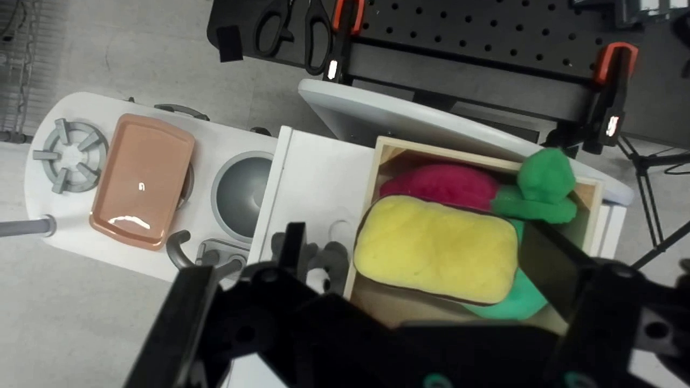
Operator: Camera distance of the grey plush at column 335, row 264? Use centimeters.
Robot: The camera is 27.3 centimeters from the grey plush at column 335, row 264.
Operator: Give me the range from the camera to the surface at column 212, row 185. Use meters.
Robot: Roughly 0.686 meters from the viewpoint.
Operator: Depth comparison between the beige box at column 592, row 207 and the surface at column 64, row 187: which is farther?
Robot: The surface at column 64, row 187 lies farther out.
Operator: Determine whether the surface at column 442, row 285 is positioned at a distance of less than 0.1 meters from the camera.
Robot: nope
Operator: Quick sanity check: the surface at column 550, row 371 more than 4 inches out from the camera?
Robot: nope
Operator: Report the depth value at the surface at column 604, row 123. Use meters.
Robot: About 0.351 meters.
